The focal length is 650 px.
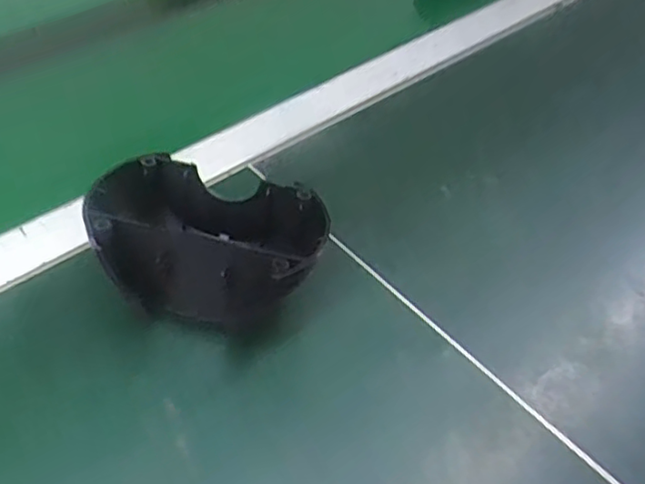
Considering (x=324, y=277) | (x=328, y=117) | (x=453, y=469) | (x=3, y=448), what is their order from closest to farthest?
(x=3, y=448) → (x=453, y=469) → (x=324, y=277) → (x=328, y=117)

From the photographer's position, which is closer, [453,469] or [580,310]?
[453,469]

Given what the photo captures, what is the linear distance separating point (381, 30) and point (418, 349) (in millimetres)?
633

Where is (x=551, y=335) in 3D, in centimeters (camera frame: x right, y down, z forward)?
(14.5, 5.9, 41.3)

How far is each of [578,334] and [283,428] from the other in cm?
19.9

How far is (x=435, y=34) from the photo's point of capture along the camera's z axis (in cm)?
65.2

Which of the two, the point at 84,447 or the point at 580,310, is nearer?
the point at 84,447

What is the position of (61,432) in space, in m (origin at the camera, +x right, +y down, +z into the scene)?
(-0.137, 0.100, 0.334)

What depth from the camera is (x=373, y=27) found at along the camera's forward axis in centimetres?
92.4

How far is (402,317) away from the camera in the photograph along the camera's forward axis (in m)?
0.407

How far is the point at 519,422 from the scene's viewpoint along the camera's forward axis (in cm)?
36.9

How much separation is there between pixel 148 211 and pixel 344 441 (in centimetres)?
17.9

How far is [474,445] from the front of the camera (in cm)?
36.1

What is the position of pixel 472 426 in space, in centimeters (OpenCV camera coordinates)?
(8.4, 10.4, 36.6)

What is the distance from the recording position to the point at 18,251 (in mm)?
409

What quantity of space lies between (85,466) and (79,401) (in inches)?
1.42

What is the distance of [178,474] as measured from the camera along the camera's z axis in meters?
0.330

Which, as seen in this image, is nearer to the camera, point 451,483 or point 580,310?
point 451,483

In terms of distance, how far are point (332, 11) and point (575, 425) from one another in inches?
29.63

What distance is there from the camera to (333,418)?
0.368 m

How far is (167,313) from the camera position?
0.377 meters

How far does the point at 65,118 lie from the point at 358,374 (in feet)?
2.383

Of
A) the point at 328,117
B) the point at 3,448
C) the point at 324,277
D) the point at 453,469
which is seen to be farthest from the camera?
the point at 328,117
